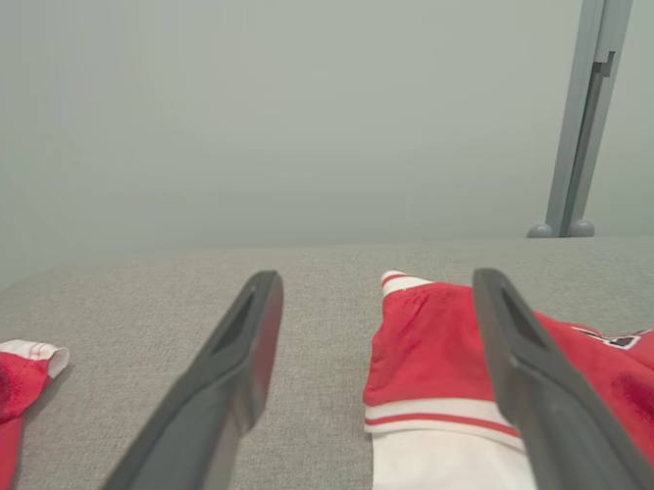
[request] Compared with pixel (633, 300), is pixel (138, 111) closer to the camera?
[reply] nope
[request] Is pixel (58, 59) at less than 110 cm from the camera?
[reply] yep
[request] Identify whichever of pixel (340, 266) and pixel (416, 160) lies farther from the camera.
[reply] pixel (416, 160)
